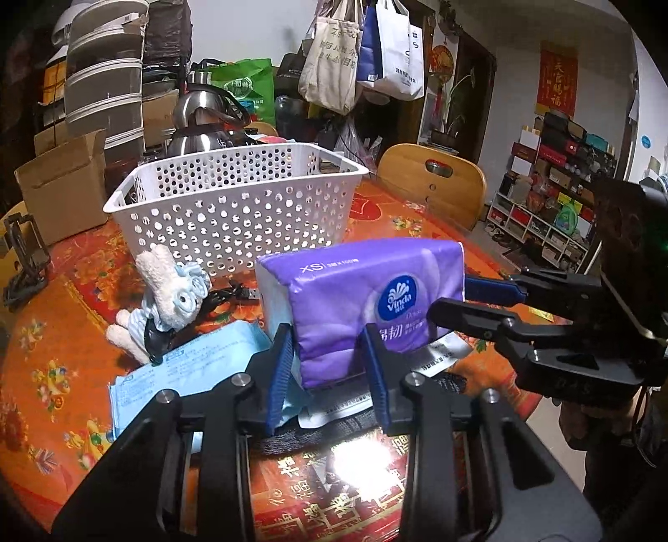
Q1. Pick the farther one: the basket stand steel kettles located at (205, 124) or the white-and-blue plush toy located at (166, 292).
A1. basket stand steel kettles

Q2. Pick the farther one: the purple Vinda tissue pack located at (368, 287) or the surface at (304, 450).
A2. surface at (304, 450)

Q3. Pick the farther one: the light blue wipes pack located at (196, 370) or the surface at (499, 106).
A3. surface at (499, 106)

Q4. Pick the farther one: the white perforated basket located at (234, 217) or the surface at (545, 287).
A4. white perforated basket located at (234, 217)

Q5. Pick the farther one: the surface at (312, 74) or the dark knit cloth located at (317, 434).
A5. surface at (312, 74)

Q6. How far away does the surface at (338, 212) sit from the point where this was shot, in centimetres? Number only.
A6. 31.0

